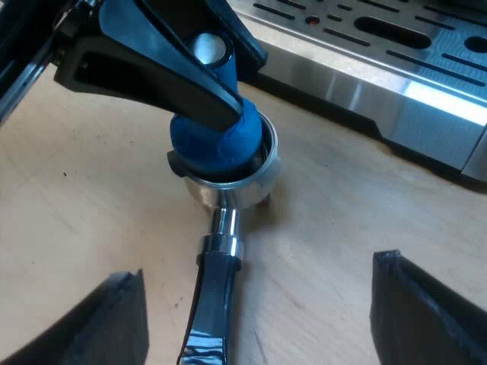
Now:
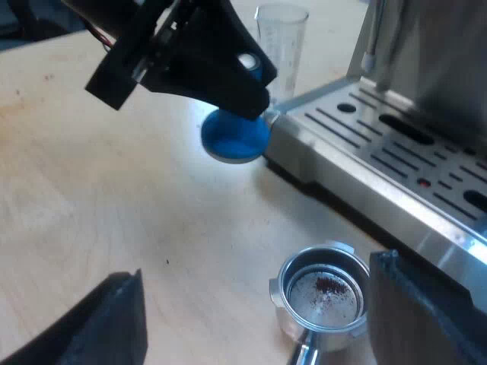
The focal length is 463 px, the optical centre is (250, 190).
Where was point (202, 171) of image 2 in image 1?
hidden
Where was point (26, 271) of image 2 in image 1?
out of view
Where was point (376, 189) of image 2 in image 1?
[266, 40]
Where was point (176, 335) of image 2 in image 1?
[93, 242]
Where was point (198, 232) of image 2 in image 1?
[93, 135]
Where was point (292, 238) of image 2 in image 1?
hidden
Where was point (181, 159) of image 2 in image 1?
hidden
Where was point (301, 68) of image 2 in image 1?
out of view
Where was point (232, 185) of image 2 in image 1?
hidden
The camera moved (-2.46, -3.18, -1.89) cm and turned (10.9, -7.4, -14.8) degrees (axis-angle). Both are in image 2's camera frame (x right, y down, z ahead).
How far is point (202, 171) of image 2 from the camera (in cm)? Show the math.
Match in image 1: hidden, so can't triangulate
Estimated depth ≈ 45.6 cm
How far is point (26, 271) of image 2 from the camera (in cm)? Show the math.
Match in image 1: out of view, so can't triangulate
Estimated depth ≈ 35.8 cm
